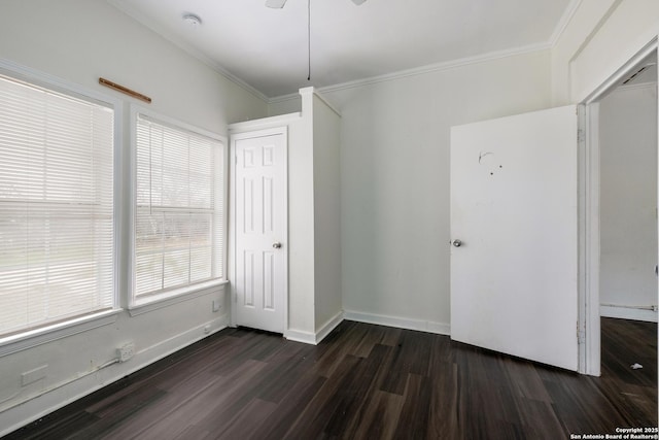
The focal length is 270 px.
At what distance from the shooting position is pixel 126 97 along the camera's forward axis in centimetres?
210

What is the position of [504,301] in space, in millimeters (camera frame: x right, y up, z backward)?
(1513, -705, -2371)

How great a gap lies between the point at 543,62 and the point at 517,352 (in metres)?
2.63

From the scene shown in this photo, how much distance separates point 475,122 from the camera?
107 inches

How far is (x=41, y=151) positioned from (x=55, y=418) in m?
1.62

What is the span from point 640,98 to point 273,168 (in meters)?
4.18

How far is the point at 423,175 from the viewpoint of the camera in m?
2.93

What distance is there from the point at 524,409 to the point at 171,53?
381 cm

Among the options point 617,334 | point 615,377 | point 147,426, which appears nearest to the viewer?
point 147,426

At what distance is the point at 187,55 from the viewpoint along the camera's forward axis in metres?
2.58

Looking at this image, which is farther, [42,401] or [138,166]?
[138,166]

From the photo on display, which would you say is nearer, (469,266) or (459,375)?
(459,375)

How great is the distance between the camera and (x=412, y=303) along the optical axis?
9.79ft

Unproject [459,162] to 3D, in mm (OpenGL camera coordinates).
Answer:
(1227, 543, -2576)

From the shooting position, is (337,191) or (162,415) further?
(337,191)

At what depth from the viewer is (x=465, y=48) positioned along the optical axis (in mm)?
2613

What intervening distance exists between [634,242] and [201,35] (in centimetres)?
506

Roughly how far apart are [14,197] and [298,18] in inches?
89.5

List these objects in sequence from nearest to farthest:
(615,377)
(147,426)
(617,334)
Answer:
(147,426) → (615,377) → (617,334)

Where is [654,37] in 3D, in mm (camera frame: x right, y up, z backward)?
(1562, 876, -1315)

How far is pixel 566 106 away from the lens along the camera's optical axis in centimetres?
210

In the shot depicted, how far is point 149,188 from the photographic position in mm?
2281

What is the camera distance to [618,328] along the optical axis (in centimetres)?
285
